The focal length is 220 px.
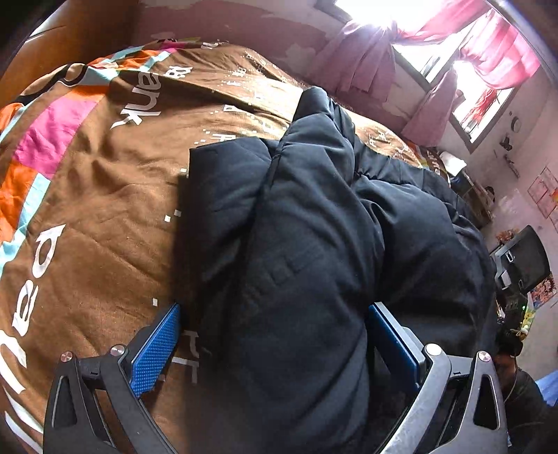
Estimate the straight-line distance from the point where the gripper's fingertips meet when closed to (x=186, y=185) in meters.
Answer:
0.094

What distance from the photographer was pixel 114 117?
0.211m

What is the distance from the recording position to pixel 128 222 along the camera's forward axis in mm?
105

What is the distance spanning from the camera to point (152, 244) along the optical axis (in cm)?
10.3

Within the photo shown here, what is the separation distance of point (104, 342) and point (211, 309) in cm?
6.1

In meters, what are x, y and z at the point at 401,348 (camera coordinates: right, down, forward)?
(0.052, 0.043, 0.070)

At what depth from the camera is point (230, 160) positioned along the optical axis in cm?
12.0

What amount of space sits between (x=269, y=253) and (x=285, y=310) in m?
0.024

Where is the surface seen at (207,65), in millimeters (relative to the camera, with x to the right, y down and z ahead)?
(-189, -495, 422)

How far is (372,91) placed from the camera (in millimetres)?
867

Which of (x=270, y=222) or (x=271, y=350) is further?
(x=270, y=222)

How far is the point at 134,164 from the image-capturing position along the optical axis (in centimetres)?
15.4

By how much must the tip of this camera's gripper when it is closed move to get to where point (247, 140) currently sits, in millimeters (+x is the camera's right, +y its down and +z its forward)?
(-20, -108, 9)

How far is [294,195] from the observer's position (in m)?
0.100

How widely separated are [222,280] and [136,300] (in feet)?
0.155

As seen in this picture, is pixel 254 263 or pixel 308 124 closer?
pixel 254 263

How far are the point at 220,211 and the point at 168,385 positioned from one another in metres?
0.090

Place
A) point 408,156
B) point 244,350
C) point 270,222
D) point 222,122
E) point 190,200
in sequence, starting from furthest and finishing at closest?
point 408,156 → point 222,122 → point 190,200 → point 270,222 → point 244,350

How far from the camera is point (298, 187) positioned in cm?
10.1

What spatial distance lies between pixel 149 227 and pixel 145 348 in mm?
68

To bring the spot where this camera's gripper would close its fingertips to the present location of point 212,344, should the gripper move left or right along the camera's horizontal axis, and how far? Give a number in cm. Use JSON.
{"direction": "left", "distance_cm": 2.7}

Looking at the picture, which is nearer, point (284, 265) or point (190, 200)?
point (284, 265)

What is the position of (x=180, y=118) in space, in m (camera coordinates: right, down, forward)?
(-0.123, -0.161, 0.224)

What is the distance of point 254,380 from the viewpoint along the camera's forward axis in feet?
0.224

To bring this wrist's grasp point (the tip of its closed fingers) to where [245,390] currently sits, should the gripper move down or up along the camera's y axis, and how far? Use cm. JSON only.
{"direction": "down", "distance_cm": 2.0}

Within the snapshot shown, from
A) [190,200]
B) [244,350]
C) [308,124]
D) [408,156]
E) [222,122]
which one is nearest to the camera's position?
[244,350]

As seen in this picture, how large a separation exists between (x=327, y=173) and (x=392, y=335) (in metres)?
0.086
